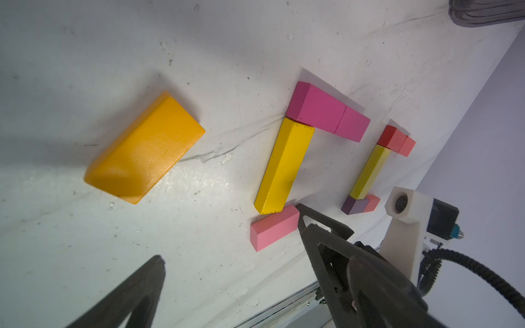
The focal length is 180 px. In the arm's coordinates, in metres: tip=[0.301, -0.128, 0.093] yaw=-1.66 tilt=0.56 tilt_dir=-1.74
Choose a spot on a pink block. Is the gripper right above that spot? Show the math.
Pink block: pixel (277, 224)
Spot straight below the gripper: (209, 187)
Error right in the image ≈ 0.065 m
Error up in the image ≈ -0.066 m
Image right, in the arm's axes = (cos(yaw), sin(yaw)) = (cos(-1.66), sin(-1.66)) = (-0.089, -0.996)
Image up, in the arm's axes = (-sin(yaw), cos(yaw)) = (0.996, -0.089)
Move = error right · image right + error up · image up = 0.065 · (-0.089, -0.996) + (-0.066) · (0.996, -0.089) = (-0.072, -0.059) m
New position = tip + move = (0.301, -0.128) + (-0.072, -0.059) = (0.229, -0.187) m
Distance to move = √((-0.072)² + (-0.059)²) = 0.093 m
Lined up (within 0.02 m)? 0.093 ≥ 0.02, so no
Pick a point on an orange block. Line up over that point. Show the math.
Orange block: pixel (159, 137)
Spot straight below the gripper: (209, 187)
Error right in the image ≈ -0.027 m
Error up in the image ≈ 0.052 m
Image right, in the arm's axes = (cos(yaw), sin(yaw)) = (cos(-1.66), sin(-1.66)) = (-0.089, -0.996)
Image up, in the arm's axes = (-sin(yaw), cos(yaw)) = (0.996, -0.089)
Move = error right · image right + error up · image up = -0.027 · (-0.089, -0.996) + 0.052 · (0.996, -0.089) = (0.054, 0.022) m
New position = tip + move = (0.301, -0.128) + (0.054, 0.022) = (0.355, -0.106) m
Distance to move = √(0.054² + 0.022²) = 0.058 m
Already lined up (within 0.02 m)? 0.058 ≥ 0.02, so no
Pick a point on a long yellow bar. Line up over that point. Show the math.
Long yellow bar: pixel (296, 133)
Spot straight below the gripper: (209, 187)
Error right in the image ≈ 0.076 m
Error up in the image ≈ 0.032 m
Image right, in the arm's axes = (cos(yaw), sin(yaw)) = (cos(-1.66), sin(-1.66)) = (-0.089, -0.996)
Image up, in the arm's axes = (-sin(yaw), cos(yaw)) = (0.996, -0.089)
Move = error right · image right + error up · image up = 0.076 · (-0.089, -0.996) + 0.032 · (0.996, -0.089) = (0.025, -0.079) m
New position = tip + move = (0.301, -0.128) + (0.025, -0.079) = (0.326, -0.207) m
Distance to move = √(0.025² + (-0.079)²) = 0.083 m
Already lined up (within 0.02 m)? 0.083 ≥ 0.02, so no
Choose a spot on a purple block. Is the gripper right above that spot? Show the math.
Purple block: pixel (354, 206)
Spot straight below the gripper: (209, 187)
Error right in the image ≈ 0.230 m
Error up in the image ≈ -0.123 m
Image right, in the arm's axes = (cos(yaw), sin(yaw)) = (cos(-1.66), sin(-1.66)) = (-0.089, -0.996)
Image up, in the arm's axes = (-sin(yaw), cos(yaw)) = (0.996, -0.089)
Move = error right · image right + error up · image up = 0.230 · (-0.089, -0.996) + (-0.123) · (0.996, -0.089) = (-0.143, -0.218) m
New position = tip + move = (0.301, -0.128) + (-0.143, -0.218) = (0.158, -0.346) m
Distance to move = √((-0.143)² + (-0.218)²) = 0.261 m
Lined up (within 0.02 m)? 0.261 ≥ 0.02, so no
